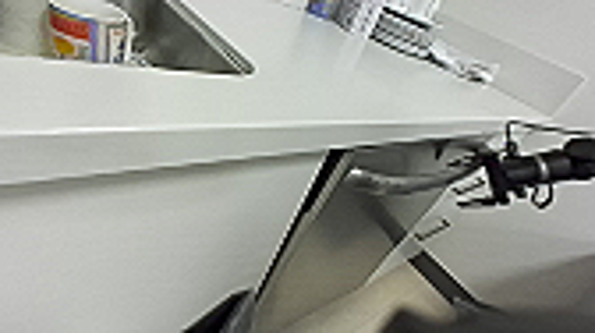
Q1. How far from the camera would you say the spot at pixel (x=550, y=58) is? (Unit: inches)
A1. 43.0 inches

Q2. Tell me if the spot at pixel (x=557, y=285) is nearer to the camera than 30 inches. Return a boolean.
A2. False

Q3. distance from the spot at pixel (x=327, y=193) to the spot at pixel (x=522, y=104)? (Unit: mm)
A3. 996 millimetres

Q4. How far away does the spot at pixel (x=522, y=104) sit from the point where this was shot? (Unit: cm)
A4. 111.5 centimetres

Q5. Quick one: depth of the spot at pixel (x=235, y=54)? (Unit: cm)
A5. 44.5 centimetres

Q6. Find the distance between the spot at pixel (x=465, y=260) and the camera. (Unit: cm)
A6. 139.5 centimetres

